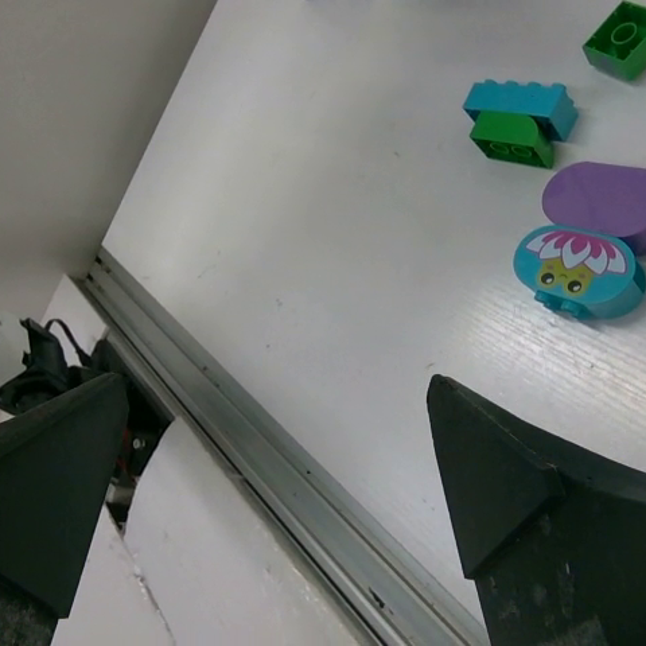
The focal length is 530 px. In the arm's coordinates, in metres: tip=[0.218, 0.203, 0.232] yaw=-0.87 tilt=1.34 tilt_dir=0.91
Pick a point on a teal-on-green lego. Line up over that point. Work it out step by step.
Teal-on-green lego: at (548, 104)
Where the gripper would land: (543, 461)
Gap right in the picture ≈ 0.050 m
Gap up in the picture ≈ 0.201 m
Picture right, in the arm's axes = (cos(yaw), sin(yaw)) = (cos(-0.87), sin(-0.87)) = (0.645, -0.764)
Picture up, in the arm's axes = (-sin(yaw), cos(yaw)) = (0.764, 0.645)
Move = gap right · picture right + gap up · picture up = 0.050 · (0.645, -0.764) + 0.201 · (0.764, 0.645) = (0.186, 0.091) m
Target = tip + move = (0.218, 0.203) + (0.186, 0.091) = (0.404, 0.294) m
Distance to move = √(0.186² + 0.091²) = 0.207 m
Lined up to begin with (within 0.02 m)? 0.207 ≥ 0.02, so no
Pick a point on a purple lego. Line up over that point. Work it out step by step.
Purple lego: at (623, 202)
Where the gripper would land: (543, 461)
Gap right in the picture ≈ 0.073 m
Gap up in the picture ≈ 0.121 m
Picture right, in the arm's axes = (cos(yaw), sin(yaw)) = (cos(-0.87), sin(-0.87)) = (0.645, -0.764)
Picture up, in the arm's axes = (-sin(yaw), cos(yaw)) = (0.764, 0.645)
Move = gap right · picture right + gap up · picture up = 0.073 · (0.645, -0.764) + 0.121 · (0.764, 0.645) = (0.140, 0.022) m
Target = tip + move = (0.218, 0.203) + (0.140, 0.022) = (0.358, 0.225) m
Distance to move = √(0.140² + 0.022²) = 0.142 m
Lined up to begin with (within 0.02 m)? 0.142 ≥ 0.02, so no
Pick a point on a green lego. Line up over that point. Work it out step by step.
Green lego: at (509, 137)
Where the gripper would land: (543, 461)
Gap right in the picture ≈ 0.025 m (measured parallel to the ground, though from here the point appears left of the landing spot)
Gap up in the picture ≈ 0.191 m
Picture right, in the arm's axes = (cos(yaw), sin(yaw)) = (cos(-0.87), sin(-0.87)) = (0.645, -0.764)
Picture up, in the arm's axes = (-sin(yaw), cos(yaw)) = (0.764, 0.645)
Move = gap right · picture right + gap up · picture up = 0.025 · (0.645, -0.764) + 0.191 · (0.764, 0.645) = (0.162, 0.104) m
Target = tip + move = (0.218, 0.203) + (0.162, 0.104) = (0.380, 0.307) m
Distance to move = √(0.162² + 0.104²) = 0.193 m
Lined up to begin with (within 0.02 m)? 0.193 ≥ 0.02, so no
